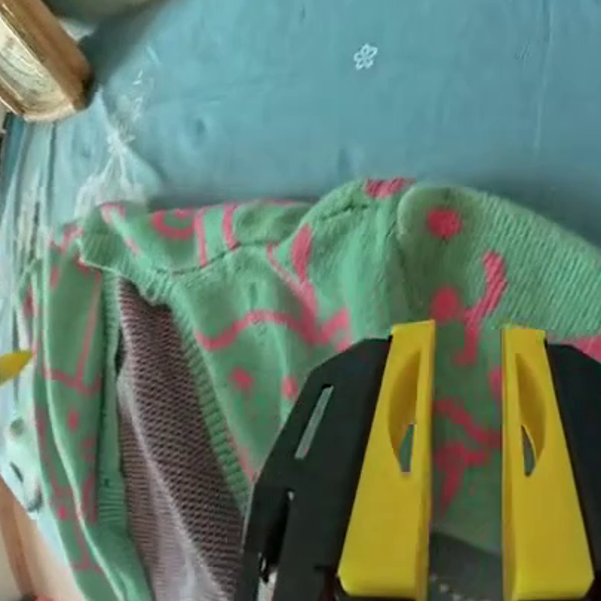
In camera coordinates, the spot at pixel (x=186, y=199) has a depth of 42.7 centimeters.
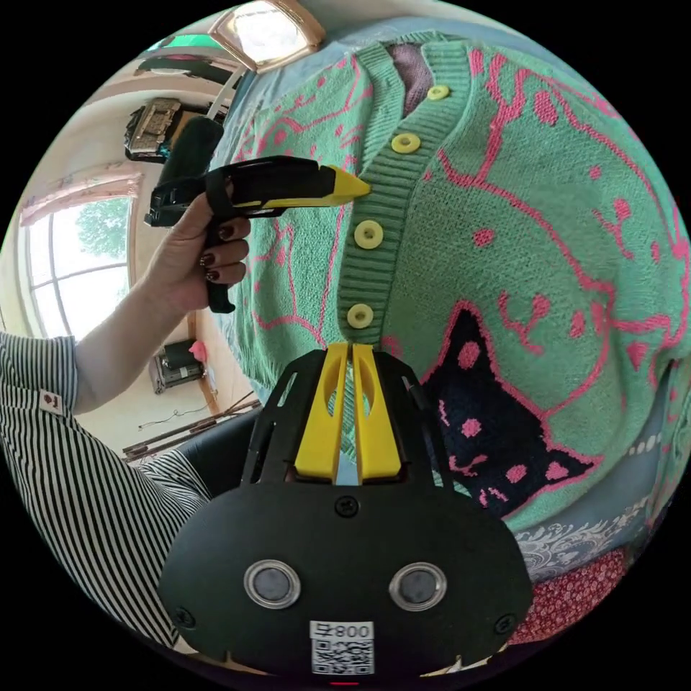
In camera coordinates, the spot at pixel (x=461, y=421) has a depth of 14.8 centimeters.
